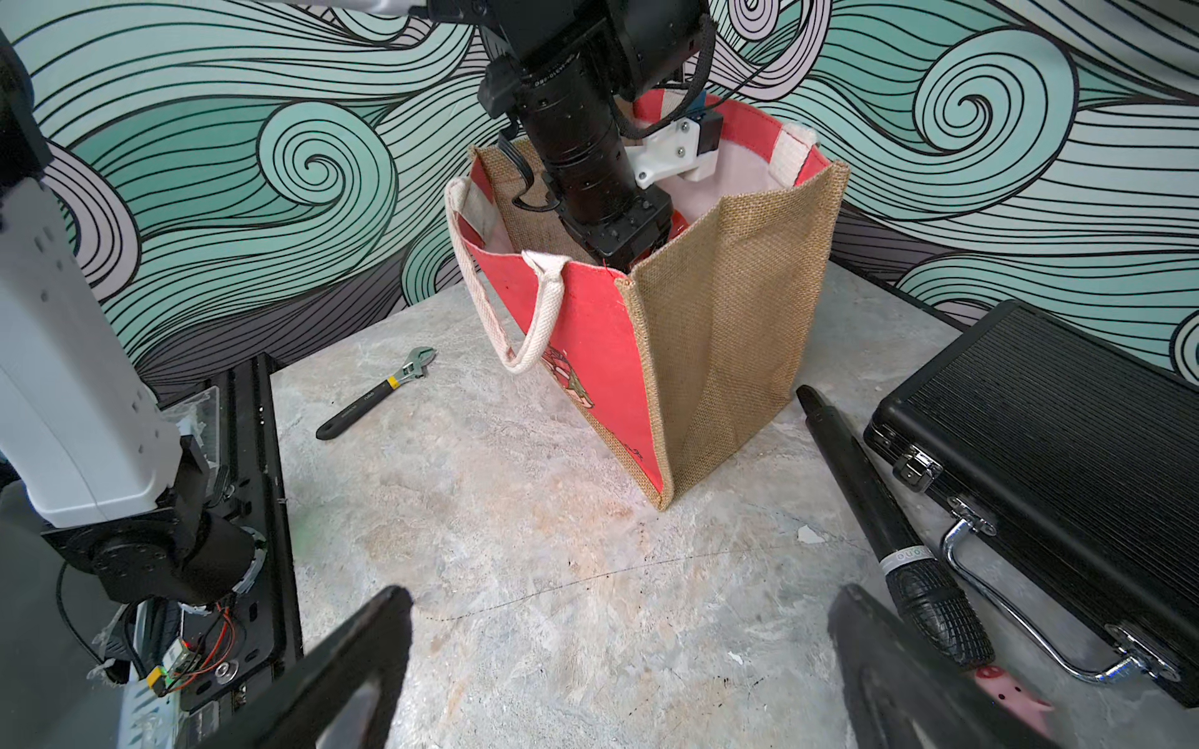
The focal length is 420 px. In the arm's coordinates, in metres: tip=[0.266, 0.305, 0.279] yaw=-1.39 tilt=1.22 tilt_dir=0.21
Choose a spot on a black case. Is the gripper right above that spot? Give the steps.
Black case: at (1055, 430)
Where the gripper would land: (645, 736)
Gap right in the picture ~ 0.340 m
Gap up in the picture ~ 0.174 m
Picture right, in the arm's axes = (cos(yaw), sin(yaw)) = (cos(-1.39), sin(-1.39)) = (0.180, -0.984)
Picture up, in the arm's axes = (-sin(yaw), cos(yaw)) = (0.984, 0.180)
Move = gap right * picture right + gap up * picture up = 0.340 * (0.180, -0.984) + 0.174 * (0.984, 0.180) = (0.232, -0.303) m
Target = tip + move = (0.266, 0.305) + (0.232, -0.303) = (0.498, 0.002) m
Distance to move = sqrt(0.232**2 + (-0.303)**2) = 0.382 m
Lined up (within 0.02 m)? 0.382 >= 0.02, so no
